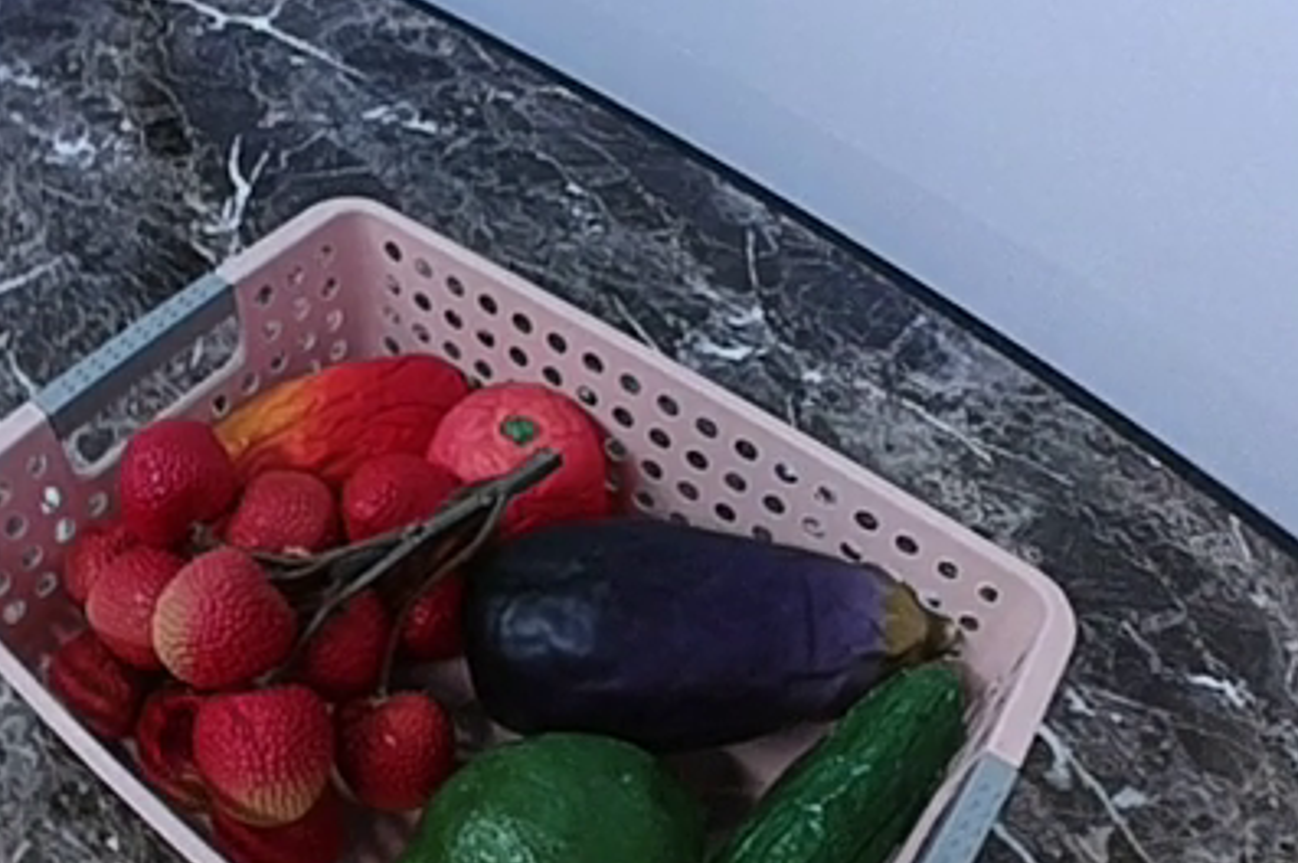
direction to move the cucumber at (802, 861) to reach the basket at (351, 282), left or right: left
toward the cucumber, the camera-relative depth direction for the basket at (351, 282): closer
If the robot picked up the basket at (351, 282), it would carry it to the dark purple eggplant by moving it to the right in the frame.
